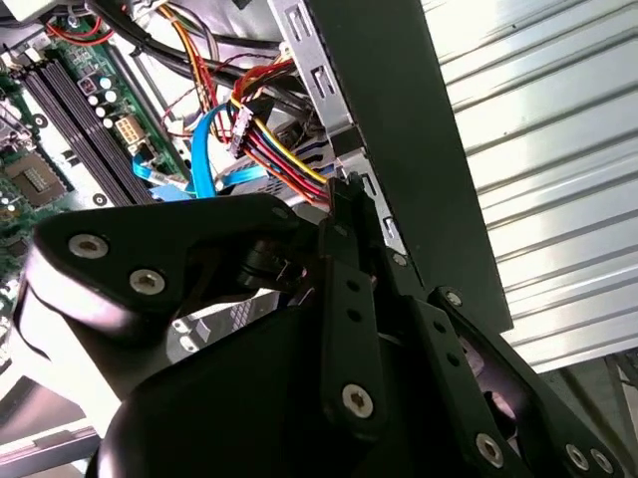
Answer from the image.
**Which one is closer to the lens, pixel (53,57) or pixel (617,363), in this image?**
Pixel (53,57).

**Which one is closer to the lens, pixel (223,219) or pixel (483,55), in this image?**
Pixel (223,219).

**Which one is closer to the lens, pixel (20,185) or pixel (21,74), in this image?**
Pixel (21,74).

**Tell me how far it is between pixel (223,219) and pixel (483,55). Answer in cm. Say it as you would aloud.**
Twenty-eight centimetres.

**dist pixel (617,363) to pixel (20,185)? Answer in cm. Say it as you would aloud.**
Seventy-six centimetres.

